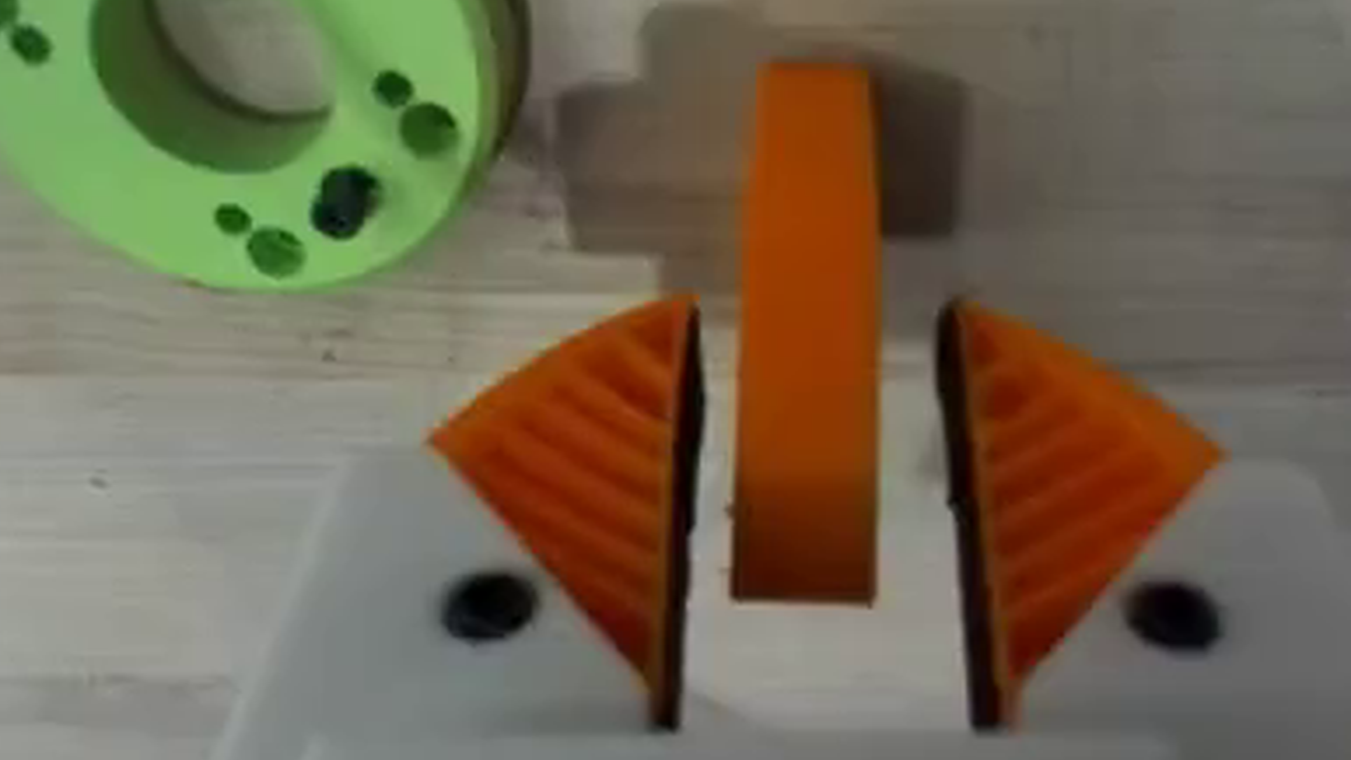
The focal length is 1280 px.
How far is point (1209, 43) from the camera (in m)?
0.219
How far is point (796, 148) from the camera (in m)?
0.207
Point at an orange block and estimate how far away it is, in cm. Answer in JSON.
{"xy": [803, 520], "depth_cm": 18.3}
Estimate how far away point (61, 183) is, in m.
0.216
